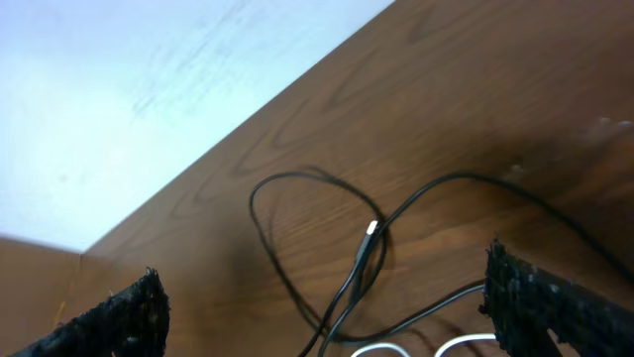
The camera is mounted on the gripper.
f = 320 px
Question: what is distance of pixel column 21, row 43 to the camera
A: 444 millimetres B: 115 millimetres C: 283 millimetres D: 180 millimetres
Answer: A

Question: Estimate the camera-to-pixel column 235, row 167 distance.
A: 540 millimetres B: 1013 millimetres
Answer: A

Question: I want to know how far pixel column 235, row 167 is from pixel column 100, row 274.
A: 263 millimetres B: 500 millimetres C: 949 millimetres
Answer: B

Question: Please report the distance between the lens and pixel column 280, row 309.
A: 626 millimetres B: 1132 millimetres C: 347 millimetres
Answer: C

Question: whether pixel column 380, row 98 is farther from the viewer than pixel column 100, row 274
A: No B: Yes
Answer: A

